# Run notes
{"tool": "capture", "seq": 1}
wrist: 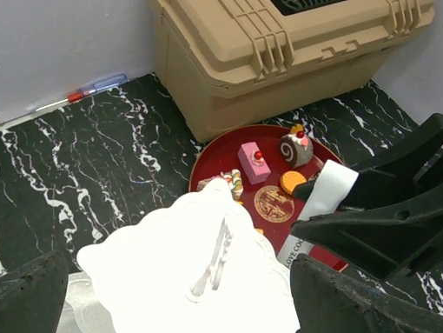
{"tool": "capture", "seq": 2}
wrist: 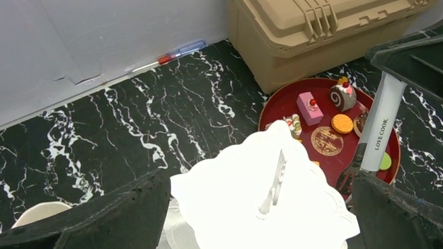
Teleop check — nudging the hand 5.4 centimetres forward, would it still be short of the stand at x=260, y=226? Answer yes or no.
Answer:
no
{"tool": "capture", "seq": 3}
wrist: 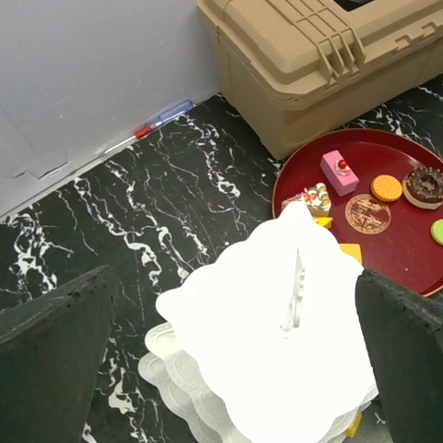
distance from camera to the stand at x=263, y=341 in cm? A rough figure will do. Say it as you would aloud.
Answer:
twenty-nine centimetres
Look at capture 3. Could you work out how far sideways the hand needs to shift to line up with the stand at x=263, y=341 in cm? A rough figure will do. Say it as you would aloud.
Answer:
two centimetres right
